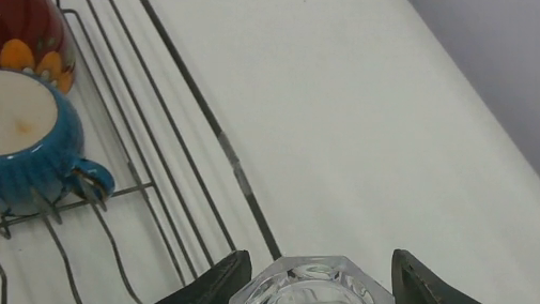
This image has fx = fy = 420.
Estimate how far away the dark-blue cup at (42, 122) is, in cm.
26.0
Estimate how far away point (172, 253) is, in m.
0.33
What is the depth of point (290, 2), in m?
0.54
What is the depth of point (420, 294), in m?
0.10
